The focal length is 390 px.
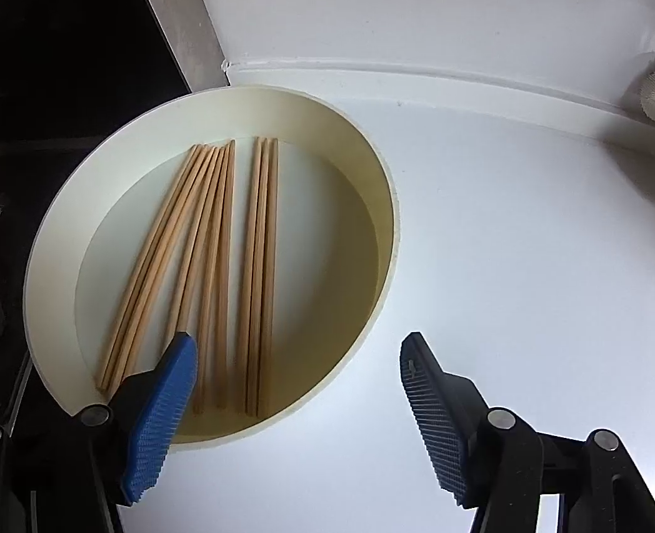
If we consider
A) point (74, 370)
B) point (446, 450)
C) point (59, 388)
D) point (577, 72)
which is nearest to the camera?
point (446, 450)

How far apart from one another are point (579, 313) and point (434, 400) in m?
0.244

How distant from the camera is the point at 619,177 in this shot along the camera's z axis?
0.312m

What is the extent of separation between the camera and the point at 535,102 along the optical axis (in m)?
0.329

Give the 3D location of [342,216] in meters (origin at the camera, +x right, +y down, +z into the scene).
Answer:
(0.012, -0.038, 0.292)

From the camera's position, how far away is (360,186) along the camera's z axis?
0.958 ft

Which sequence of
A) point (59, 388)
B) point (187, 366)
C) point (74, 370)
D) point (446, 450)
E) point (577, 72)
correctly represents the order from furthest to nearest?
point (577, 72) > point (74, 370) > point (59, 388) > point (187, 366) > point (446, 450)

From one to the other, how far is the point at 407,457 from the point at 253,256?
0.181m

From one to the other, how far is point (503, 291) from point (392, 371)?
0.351 feet

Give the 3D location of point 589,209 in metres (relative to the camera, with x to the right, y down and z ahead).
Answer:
(0.249, -0.050, 0.300)

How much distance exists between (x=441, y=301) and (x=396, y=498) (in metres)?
0.146

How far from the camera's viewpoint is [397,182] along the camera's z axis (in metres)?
0.333

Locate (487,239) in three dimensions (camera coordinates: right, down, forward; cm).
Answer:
(13.3, -2.1, 29.8)

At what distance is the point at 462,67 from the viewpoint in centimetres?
33.2

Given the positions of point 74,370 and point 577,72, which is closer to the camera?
point 74,370

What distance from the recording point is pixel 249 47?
0.362 m

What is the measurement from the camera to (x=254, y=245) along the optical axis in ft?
0.932

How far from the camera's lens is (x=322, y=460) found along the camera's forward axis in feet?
0.777

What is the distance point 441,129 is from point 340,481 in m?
0.324

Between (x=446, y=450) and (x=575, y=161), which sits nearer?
(x=446, y=450)

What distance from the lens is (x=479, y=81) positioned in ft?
1.094

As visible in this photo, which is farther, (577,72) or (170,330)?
(577,72)

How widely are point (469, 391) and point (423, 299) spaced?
0.648 ft
